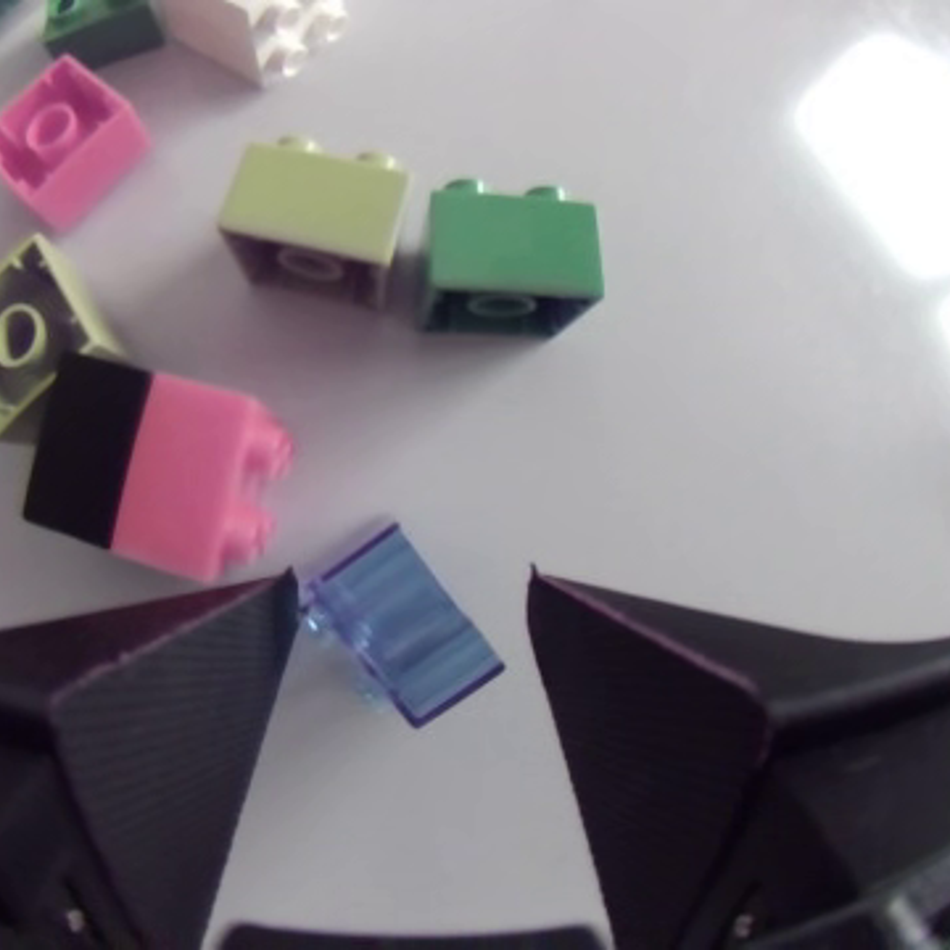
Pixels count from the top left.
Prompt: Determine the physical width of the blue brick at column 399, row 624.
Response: Somewhere near 18 mm.

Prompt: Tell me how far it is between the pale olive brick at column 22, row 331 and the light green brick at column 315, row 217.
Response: approx 68 mm

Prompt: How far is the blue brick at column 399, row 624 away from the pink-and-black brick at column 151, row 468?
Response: Roughly 48 mm.

